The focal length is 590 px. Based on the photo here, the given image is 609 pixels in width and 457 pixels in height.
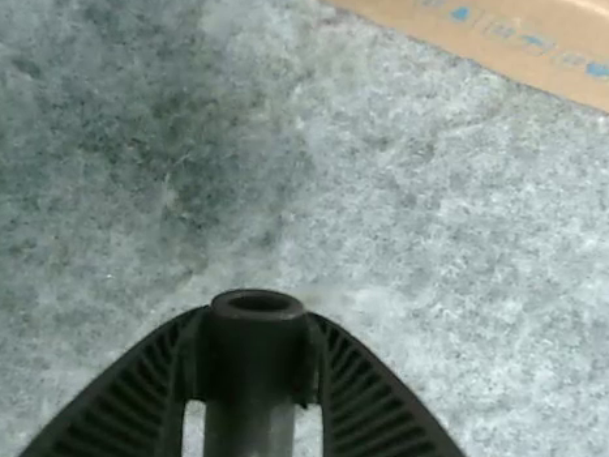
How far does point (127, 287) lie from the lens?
0.585 ft

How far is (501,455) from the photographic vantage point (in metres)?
0.188

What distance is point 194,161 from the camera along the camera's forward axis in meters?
0.183

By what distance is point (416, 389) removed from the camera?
186mm

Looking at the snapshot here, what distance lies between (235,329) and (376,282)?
0.079 m

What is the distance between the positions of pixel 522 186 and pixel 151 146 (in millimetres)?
120

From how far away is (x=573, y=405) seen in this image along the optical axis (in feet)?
0.627

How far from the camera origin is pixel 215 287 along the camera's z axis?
18.1cm

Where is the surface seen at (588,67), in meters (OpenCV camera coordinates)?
(0.085, -0.048, 0.177)

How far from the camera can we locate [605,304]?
19.5cm

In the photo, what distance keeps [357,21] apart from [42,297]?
0.132 m

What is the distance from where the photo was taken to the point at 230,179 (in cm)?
18.4

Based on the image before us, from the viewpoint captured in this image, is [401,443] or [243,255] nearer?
[401,443]

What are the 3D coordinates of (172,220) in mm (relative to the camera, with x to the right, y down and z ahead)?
(-41, -3, 181)

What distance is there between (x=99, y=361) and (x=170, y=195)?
2.13 inches

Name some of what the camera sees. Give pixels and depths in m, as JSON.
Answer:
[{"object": "black sleeve", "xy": [252, 413], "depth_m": 0.118}, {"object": "cardboard box", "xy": [480, 12], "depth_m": 0.168}]

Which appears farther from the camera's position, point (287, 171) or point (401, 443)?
point (287, 171)
